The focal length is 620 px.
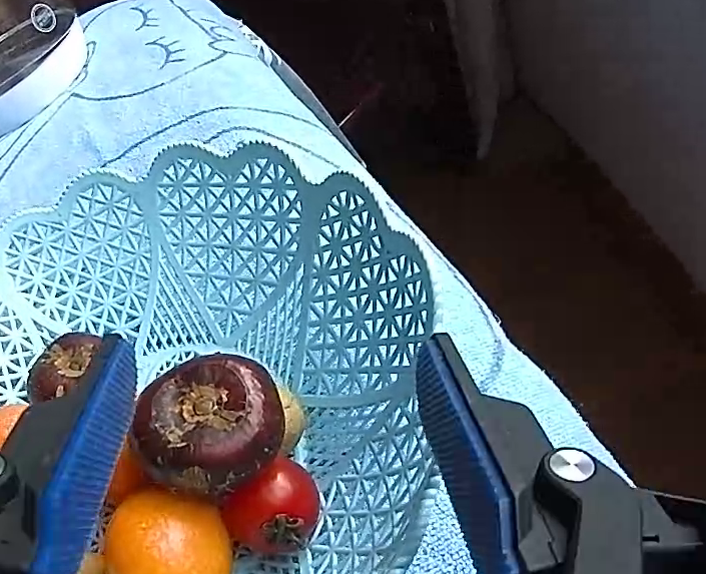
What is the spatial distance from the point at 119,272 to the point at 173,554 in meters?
0.13

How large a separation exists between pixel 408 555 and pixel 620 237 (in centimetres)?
101.5

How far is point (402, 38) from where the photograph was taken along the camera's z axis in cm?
116.1

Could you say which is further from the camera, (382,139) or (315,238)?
(382,139)

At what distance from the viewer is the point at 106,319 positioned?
0.24m

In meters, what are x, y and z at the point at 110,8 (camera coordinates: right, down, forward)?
(-0.229, -0.263, 0.510)

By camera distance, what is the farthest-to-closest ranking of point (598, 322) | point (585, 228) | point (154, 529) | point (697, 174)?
point (585, 228), point (598, 322), point (697, 174), point (154, 529)

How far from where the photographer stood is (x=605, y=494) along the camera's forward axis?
77mm

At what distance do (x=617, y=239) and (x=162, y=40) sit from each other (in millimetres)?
861

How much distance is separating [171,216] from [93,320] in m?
0.06

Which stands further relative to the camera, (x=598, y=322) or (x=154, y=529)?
(x=598, y=322)

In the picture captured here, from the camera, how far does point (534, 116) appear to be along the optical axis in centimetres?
114.7

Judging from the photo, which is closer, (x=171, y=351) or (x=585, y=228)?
(x=171, y=351)

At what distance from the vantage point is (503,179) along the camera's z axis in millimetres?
1192

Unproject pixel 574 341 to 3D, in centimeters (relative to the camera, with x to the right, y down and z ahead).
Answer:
(35.6, 9.4, 94.6)

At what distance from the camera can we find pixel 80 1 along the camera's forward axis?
1646 millimetres

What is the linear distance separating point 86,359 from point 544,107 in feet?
3.51

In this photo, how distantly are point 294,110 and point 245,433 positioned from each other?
23.1cm

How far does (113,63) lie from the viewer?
1.408 ft

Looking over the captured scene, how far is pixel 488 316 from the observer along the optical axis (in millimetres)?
223

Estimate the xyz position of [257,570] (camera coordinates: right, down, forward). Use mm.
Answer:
(-26, 87, 171)

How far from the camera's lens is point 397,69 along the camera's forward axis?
1230mm

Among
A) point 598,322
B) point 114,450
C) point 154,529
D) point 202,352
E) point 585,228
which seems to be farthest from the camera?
point 585,228
